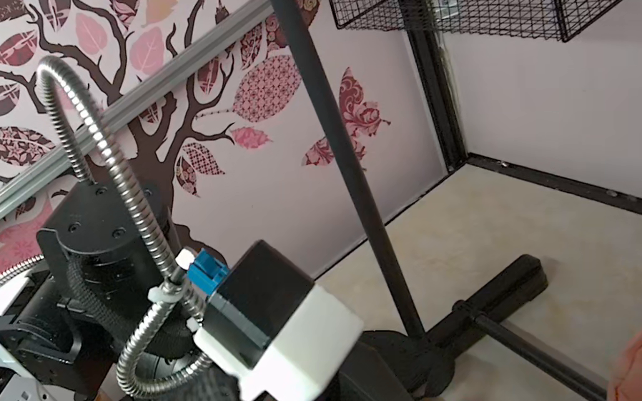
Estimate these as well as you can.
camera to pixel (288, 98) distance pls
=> From the viewpoint of this photo, pixel (288, 98) is 851 mm away.
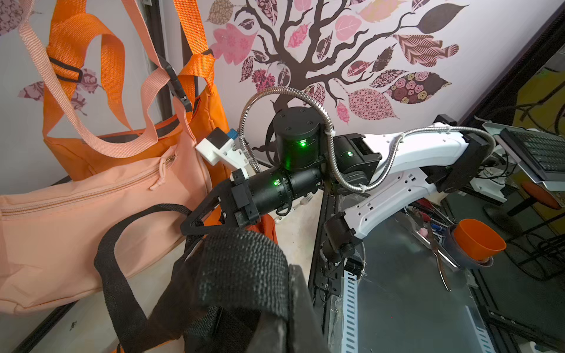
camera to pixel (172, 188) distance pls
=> From the viewpoint of this photo, pixel (172, 188) is 332 mm away.
